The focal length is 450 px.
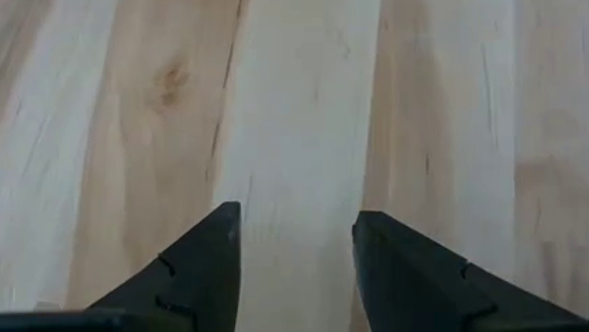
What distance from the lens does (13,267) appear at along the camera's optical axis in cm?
13.3

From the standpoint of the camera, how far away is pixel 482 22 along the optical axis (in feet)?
0.553

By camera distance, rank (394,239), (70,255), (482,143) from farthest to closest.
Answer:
(482,143)
(70,255)
(394,239)

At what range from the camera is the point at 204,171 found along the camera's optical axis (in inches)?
5.73

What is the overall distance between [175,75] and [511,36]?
0.124 metres

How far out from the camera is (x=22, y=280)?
0.132m

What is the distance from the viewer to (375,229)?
93mm

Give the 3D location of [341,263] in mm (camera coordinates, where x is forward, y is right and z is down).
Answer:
(146, 15, 31)

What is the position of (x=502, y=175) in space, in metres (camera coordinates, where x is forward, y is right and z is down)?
(0.158, 0.071, 0.003)

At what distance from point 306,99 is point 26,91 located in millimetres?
94

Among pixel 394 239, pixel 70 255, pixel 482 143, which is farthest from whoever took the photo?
pixel 482 143

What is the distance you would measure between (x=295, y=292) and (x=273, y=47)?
8.3cm

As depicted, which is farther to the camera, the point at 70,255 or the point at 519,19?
the point at 519,19

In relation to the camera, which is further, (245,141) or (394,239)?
(245,141)

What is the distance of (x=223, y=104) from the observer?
5.87 inches

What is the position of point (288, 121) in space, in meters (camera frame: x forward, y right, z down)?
(0.153, -0.002, -0.015)

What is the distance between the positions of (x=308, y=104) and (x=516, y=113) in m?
0.075

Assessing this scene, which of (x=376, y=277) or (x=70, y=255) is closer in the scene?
(x=376, y=277)

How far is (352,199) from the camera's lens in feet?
0.494

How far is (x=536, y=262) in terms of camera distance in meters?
0.153

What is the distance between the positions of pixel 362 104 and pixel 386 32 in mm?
29

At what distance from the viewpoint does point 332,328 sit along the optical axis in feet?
0.464
